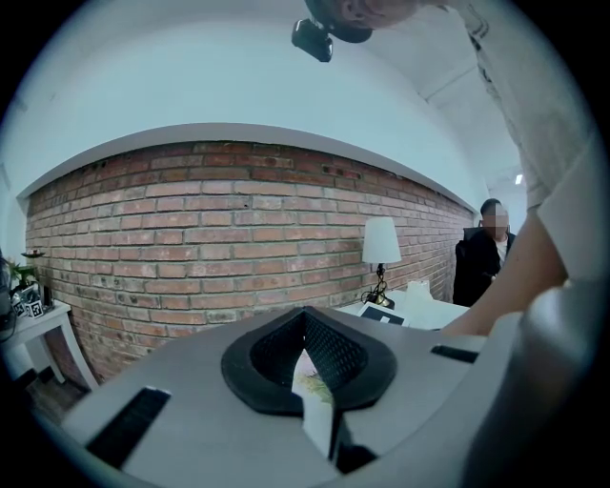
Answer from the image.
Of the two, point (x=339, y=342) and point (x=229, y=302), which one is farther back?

point (x=229, y=302)

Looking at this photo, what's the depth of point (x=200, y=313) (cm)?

41.5 cm

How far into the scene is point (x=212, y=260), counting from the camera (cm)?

44.4 cm

